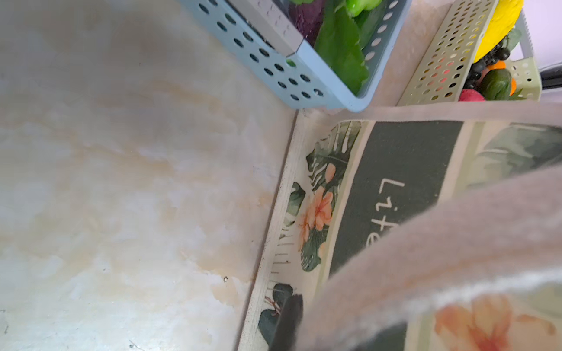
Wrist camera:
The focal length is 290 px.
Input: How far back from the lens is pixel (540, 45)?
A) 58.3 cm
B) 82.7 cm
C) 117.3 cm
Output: A)
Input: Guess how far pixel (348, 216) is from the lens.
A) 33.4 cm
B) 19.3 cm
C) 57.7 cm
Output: B)
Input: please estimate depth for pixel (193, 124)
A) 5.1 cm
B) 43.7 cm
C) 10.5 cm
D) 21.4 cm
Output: D)
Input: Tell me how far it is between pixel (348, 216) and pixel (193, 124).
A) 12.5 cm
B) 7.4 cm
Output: A)
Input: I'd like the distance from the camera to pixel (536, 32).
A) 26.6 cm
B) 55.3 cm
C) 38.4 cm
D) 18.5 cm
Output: B)
